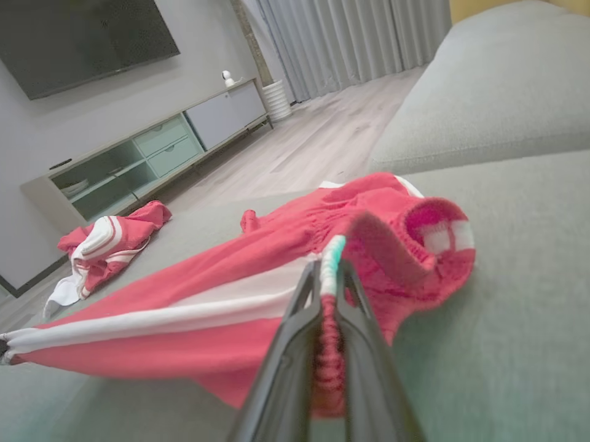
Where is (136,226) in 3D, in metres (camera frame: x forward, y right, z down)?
(0.531, -0.263, 0.011)

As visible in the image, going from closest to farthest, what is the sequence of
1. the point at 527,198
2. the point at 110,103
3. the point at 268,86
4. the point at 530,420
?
the point at 530,420, the point at 527,198, the point at 110,103, the point at 268,86

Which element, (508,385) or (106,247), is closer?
(508,385)

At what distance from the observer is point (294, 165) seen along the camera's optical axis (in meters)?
1.89

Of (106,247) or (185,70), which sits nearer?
(106,247)

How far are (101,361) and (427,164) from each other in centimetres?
50.1

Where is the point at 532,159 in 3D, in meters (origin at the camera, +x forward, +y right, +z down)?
(0.295, 0.248, -0.066)

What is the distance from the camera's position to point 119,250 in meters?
0.47

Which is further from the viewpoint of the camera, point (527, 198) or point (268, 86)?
point (268, 86)

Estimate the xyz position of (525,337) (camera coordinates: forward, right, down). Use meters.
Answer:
(0.143, 0.122, 0.062)

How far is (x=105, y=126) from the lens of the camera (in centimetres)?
226.9

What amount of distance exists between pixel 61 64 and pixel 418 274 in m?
2.59

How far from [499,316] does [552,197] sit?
0.14 meters

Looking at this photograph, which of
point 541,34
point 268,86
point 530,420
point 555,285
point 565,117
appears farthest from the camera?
point 268,86

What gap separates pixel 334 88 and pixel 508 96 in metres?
3.56

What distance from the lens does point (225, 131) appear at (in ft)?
8.73

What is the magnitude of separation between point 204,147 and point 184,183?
357mm

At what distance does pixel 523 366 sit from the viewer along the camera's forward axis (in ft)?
0.43

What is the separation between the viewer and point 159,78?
2617mm

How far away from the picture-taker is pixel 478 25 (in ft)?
4.67

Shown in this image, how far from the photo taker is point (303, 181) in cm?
159.5

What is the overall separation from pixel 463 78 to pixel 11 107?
2.35 meters

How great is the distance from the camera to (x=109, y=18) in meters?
2.26
